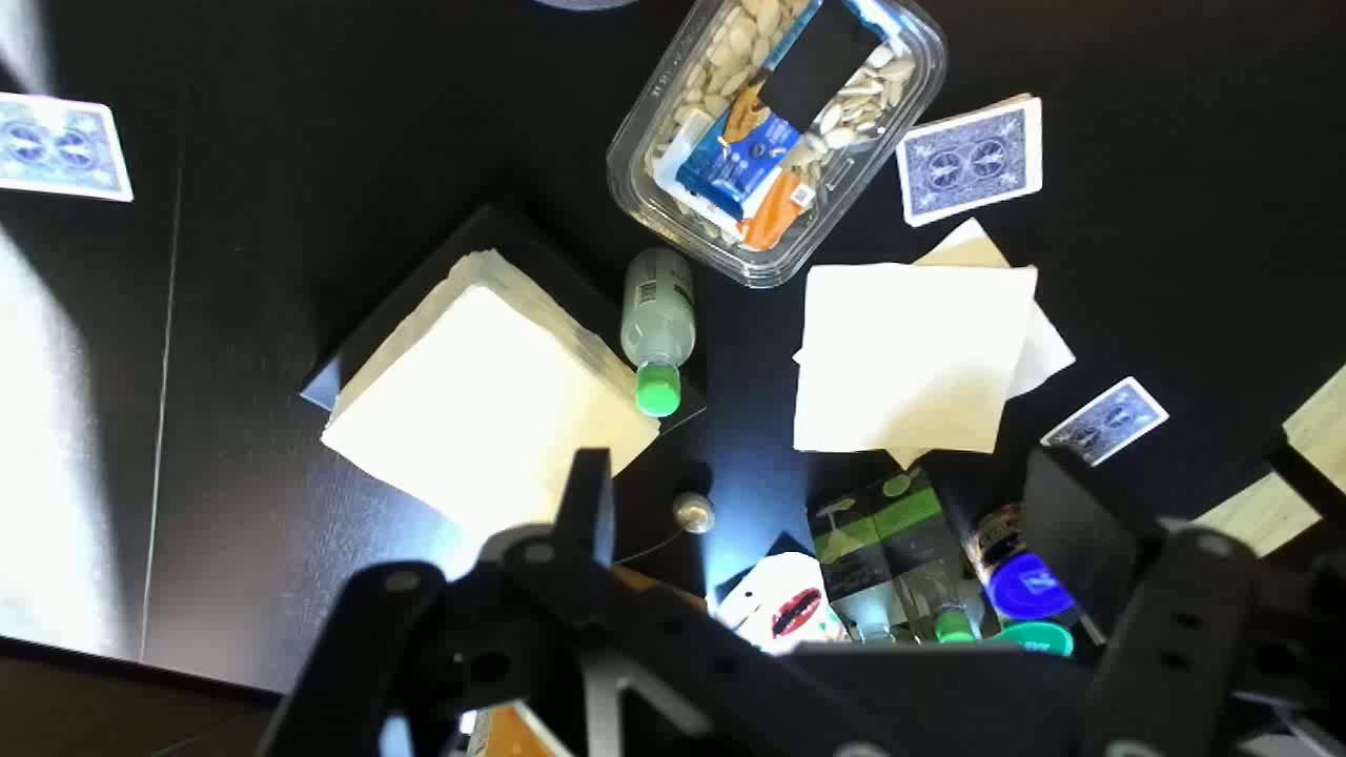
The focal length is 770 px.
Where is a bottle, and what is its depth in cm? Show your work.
Location: (656, 303)
Endpoints: (620, 332), (694, 332)
Size in pixels = 694 - 620 = 74 px
Real size ≈ 4.6 cm
Depth = focal length · real size / size in pixels = 770 · 4.6 / 74 = 47.9 cm
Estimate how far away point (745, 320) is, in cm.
59.2
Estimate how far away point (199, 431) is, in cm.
64.4
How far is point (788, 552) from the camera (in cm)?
72.4
